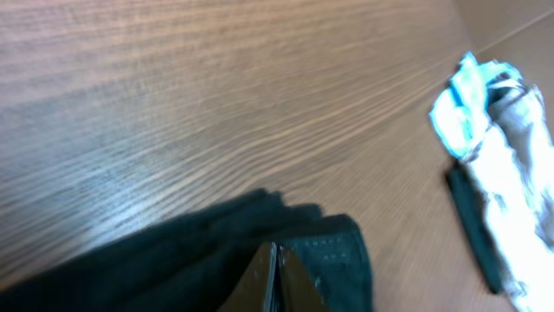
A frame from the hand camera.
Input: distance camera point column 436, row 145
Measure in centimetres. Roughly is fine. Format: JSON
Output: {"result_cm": 35}
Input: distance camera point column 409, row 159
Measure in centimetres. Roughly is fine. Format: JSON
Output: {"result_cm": 30}
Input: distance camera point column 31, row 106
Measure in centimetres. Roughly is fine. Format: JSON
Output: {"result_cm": 12}
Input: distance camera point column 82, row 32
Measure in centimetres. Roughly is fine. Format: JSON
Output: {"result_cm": 14}
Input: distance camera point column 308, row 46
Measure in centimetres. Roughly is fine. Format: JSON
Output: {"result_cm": 24}
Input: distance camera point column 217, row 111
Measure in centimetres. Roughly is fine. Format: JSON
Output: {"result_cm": 17}
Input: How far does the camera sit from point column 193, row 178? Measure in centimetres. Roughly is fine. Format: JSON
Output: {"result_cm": 15}
